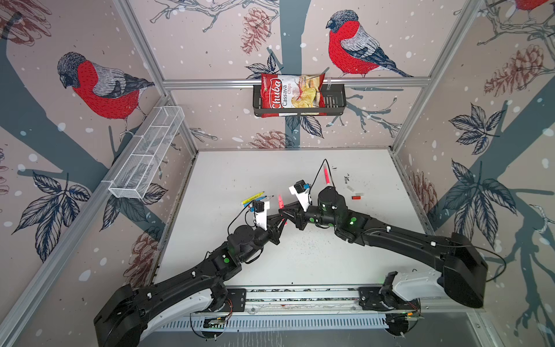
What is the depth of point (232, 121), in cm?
113.4
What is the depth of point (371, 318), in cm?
71.1
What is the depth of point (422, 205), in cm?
103.3
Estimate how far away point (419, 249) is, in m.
0.467
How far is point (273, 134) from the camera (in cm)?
120.8
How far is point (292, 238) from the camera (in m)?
0.891
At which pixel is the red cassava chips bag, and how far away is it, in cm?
(277, 90), 89.1 cm
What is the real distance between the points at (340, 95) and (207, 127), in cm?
71.9
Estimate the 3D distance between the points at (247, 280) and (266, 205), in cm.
34.6
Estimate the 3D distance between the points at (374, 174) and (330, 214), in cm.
63.8
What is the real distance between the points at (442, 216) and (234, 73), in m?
1.097
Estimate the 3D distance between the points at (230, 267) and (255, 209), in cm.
17.1
